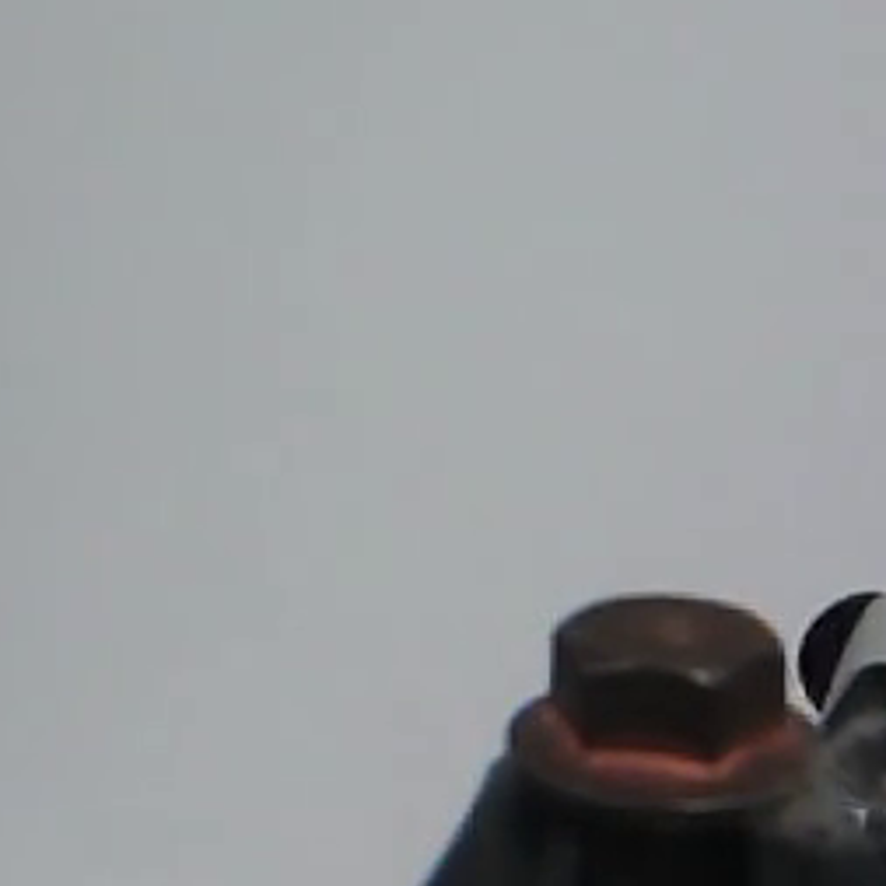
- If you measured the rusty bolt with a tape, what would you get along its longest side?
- That's around 0.6 in.
